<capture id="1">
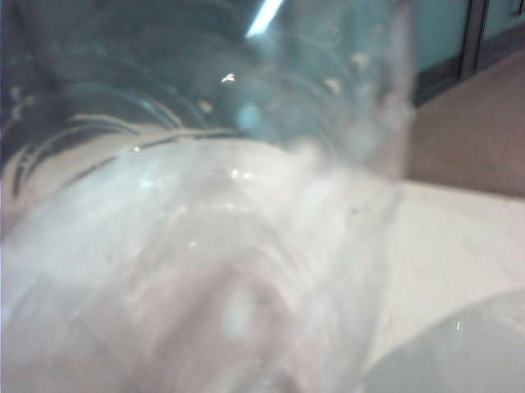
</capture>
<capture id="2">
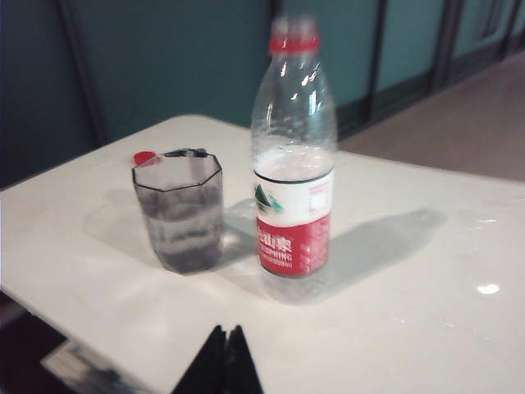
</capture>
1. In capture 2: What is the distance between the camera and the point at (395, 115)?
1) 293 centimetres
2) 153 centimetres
1
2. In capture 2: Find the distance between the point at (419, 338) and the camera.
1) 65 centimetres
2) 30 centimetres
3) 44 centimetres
2
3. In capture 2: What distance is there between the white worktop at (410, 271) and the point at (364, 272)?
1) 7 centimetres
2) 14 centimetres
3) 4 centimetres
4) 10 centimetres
3
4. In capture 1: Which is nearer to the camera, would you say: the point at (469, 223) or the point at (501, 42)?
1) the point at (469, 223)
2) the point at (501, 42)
1
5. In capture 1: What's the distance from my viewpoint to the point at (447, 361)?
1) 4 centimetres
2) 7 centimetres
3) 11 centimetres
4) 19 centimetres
4
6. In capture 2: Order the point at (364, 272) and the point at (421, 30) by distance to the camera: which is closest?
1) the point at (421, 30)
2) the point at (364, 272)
2
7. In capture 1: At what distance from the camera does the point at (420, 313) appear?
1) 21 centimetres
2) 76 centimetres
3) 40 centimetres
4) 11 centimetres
1
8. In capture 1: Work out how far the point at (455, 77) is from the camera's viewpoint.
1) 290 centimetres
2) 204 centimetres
1
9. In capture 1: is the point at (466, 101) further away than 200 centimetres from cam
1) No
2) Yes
2
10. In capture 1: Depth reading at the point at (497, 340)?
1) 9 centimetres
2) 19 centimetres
2
